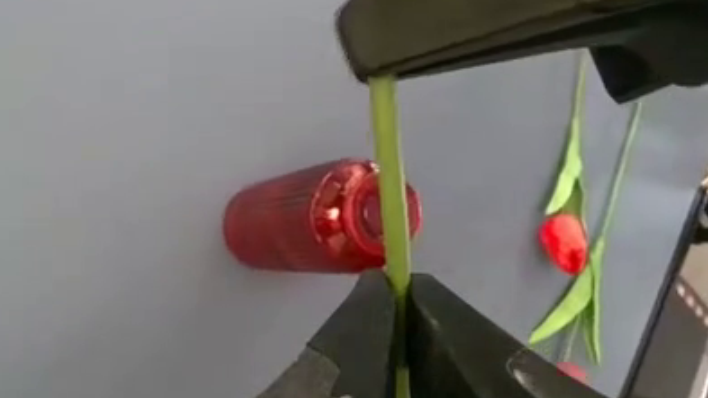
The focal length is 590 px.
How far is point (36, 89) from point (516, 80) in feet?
1.13

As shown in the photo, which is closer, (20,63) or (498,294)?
(20,63)

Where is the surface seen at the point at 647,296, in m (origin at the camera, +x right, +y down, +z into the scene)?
(0.272, 0.090, 0.541)

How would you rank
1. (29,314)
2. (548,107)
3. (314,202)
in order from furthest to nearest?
(548,107), (29,314), (314,202)

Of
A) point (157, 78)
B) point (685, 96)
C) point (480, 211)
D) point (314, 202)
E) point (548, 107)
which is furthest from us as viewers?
point (685, 96)

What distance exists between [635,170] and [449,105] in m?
0.23

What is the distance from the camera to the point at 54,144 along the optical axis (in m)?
0.30

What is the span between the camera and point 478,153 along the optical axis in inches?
17.51

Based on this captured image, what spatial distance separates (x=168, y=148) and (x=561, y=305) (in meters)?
0.33

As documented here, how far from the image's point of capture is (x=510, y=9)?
95mm

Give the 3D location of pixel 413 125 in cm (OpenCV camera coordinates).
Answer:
(4.2, -5.2, 41.5)

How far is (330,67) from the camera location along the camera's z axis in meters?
0.38

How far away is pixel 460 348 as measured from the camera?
7.5cm

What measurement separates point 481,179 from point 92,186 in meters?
0.27

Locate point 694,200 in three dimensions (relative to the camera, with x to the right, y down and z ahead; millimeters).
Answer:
(346, 2, 594)

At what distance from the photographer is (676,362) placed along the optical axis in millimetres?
2089

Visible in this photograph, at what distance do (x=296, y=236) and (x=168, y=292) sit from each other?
10.3 cm

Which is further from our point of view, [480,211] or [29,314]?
[480,211]

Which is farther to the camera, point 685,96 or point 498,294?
point 685,96

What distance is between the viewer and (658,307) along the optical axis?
21.57 inches

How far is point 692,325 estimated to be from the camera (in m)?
2.15

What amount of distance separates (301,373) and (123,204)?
27.0 cm

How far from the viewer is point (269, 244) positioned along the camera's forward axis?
0.29m
